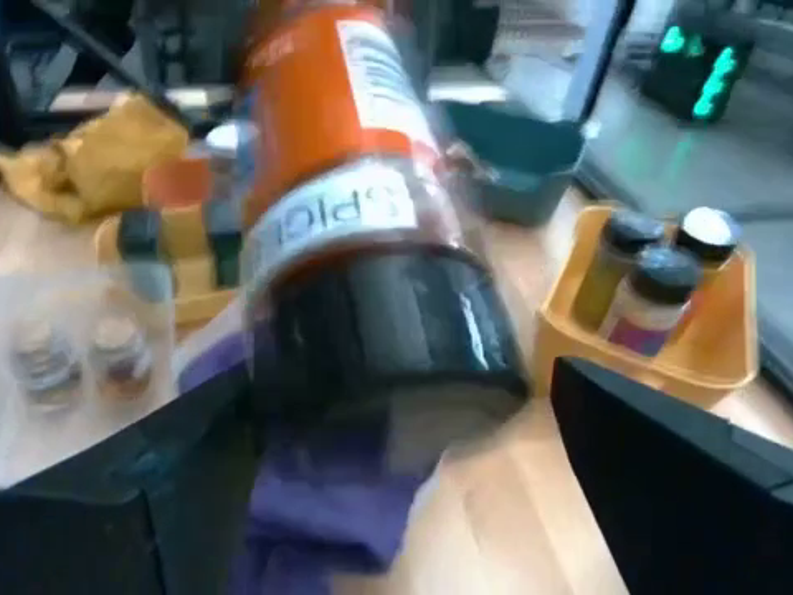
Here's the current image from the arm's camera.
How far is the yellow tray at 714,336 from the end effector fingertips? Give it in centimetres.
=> Around 42.7 cm to the yellow tray at 714,336.
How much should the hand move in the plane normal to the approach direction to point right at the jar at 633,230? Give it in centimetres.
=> To center the jar at 633,230 on the tool axis, the gripper moves 21.2 cm right and 4.5 cm down.
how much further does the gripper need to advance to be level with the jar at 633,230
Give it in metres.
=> It's 0.327 m.
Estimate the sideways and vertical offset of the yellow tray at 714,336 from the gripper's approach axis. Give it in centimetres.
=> Move the gripper 27.9 cm right and 12.6 cm down.
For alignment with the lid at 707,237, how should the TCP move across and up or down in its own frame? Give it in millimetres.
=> Aligning the claw with the lid at 707,237 in the gripper's frame takes 263 mm right and 46 mm down.
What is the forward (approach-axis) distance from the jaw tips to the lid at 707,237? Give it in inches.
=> About 12.2 in, forward only.
